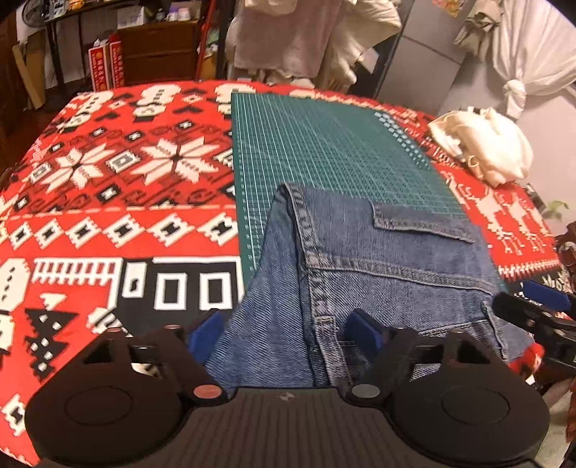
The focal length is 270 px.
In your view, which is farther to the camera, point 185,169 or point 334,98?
point 334,98

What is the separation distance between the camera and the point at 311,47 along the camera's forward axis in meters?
0.685

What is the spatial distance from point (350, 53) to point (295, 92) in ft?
1.793

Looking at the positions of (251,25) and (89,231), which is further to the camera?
(251,25)

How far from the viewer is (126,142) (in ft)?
0.883

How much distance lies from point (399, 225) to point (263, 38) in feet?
2.705

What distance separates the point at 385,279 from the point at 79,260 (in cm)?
24.8

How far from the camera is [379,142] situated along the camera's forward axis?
0.368 m

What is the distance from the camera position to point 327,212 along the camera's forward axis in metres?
0.213

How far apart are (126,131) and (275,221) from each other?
0.253 metres

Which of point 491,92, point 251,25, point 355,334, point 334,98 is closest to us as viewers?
point 355,334

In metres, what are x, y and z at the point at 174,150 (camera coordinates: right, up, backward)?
(-0.130, 0.115, -0.272)

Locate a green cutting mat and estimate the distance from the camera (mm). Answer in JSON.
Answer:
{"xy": [324, 144], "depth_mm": 329}

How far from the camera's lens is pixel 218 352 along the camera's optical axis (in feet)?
0.460

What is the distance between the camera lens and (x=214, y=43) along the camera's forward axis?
1.126 m

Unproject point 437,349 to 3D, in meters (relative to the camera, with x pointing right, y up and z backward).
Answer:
(0.054, -0.036, -0.082)

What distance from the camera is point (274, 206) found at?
0.745ft

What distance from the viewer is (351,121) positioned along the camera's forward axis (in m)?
0.390
